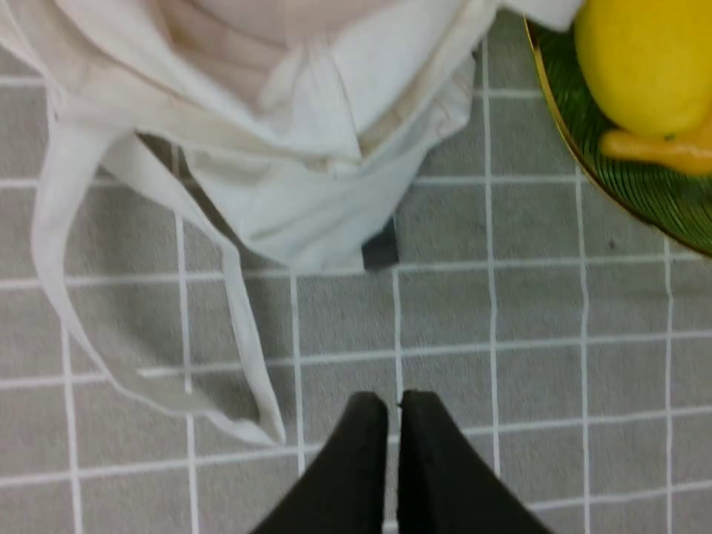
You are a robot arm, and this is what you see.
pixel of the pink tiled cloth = no pink tiled cloth in view
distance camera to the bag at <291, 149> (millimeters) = 236
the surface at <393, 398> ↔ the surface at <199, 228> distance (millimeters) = 115
